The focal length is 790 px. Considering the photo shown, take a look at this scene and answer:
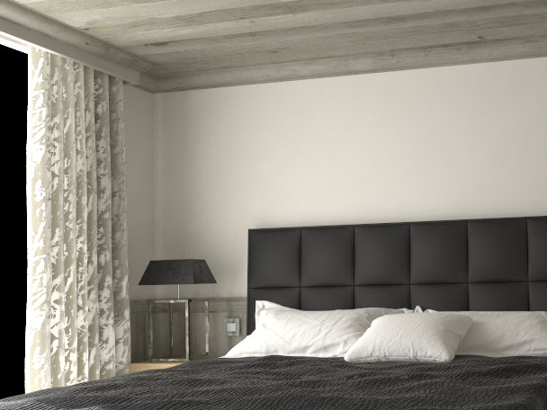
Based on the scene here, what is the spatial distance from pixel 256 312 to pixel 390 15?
2.21 m

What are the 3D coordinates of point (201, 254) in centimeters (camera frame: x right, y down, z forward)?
(-51, 36, 603)

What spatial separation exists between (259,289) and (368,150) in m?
1.24

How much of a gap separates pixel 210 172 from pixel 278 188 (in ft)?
1.84

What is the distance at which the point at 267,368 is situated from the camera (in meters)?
4.21

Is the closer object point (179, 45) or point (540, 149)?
point (540, 149)

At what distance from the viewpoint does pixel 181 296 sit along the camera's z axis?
6.08 meters

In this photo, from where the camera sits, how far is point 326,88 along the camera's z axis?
5.70 m

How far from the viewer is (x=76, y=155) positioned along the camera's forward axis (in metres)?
5.38

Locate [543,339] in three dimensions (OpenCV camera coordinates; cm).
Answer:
(149, 75, 419)

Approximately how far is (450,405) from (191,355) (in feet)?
10.8

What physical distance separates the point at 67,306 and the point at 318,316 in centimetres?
153

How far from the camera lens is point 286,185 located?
5.77 m

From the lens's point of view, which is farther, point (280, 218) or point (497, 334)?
point (280, 218)

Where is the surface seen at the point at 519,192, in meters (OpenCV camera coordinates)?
(1.61, -0.09, 5.01)

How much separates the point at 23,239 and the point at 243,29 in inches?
73.0

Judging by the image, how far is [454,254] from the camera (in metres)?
5.04

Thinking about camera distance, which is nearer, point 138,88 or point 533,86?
point 533,86

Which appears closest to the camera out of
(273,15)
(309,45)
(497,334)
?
(497,334)

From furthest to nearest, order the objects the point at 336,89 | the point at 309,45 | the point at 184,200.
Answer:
the point at 184,200, the point at 336,89, the point at 309,45

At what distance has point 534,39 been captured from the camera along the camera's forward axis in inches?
195

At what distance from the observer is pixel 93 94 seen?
5.51 m

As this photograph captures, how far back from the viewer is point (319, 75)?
18.7 feet
